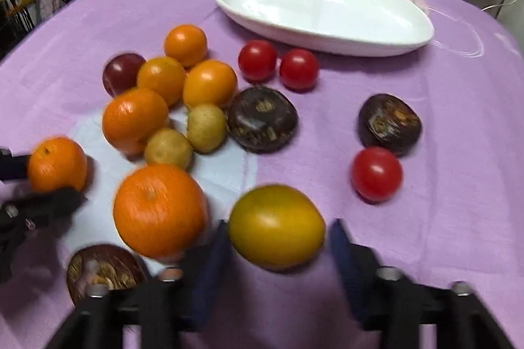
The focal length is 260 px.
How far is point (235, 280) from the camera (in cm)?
11.0
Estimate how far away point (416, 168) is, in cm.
15.1
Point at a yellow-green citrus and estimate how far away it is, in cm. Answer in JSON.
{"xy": [276, 226], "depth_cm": 9.7}
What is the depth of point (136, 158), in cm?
14.5
